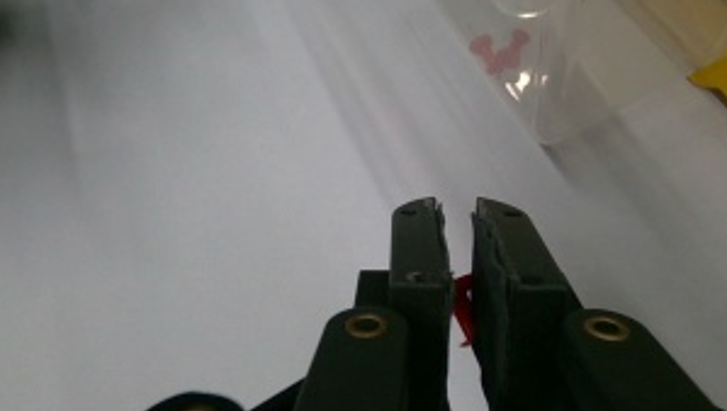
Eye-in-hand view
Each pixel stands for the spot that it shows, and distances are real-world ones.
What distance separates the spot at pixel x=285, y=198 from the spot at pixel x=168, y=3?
13.7 cm
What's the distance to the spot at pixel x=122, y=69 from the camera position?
26.2 cm
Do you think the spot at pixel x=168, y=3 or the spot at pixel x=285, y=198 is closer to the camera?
The spot at pixel x=285, y=198
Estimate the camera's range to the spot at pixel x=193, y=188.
22.5 cm
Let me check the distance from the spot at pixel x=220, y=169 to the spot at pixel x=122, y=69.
8.4 cm
